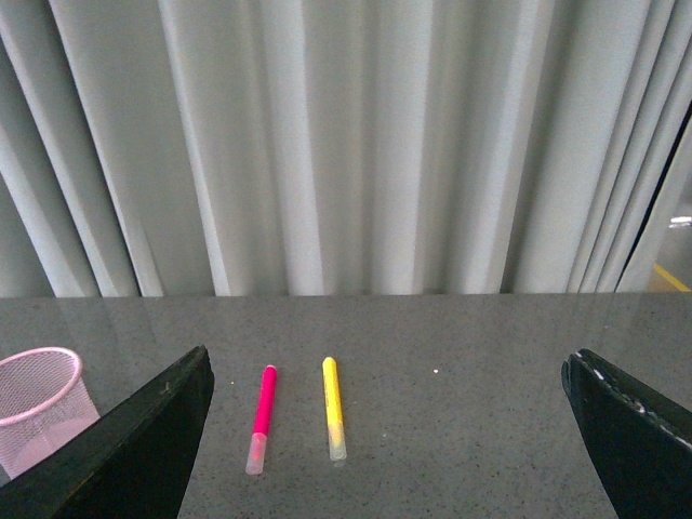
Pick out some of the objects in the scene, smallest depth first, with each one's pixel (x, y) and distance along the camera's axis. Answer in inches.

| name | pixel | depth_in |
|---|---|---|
| pink plastic basket | [20, 385] | 15.6 |
| pink marker | [254, 465] | 15.9 |
| yellow marker | [334, 415] | 17.6 |
| gray curtain | [148, 147] | 23.0 |

